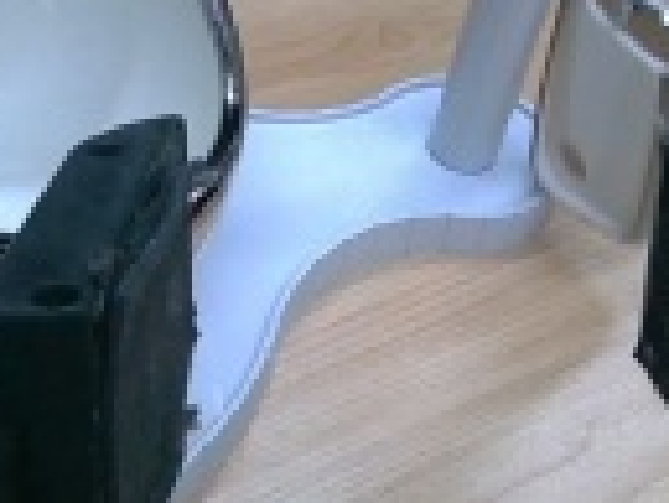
| nearer item, the spot at (645, 189) vs the spot at (267, 70) | The spot at (645, 189) |
| depth to the spot at (282, 173) | 30.7 cm |
| the spot at (85, 490) distance to camera | 7.8 cm |
| the spot at (573, 70) depth value | 27.7 cm |
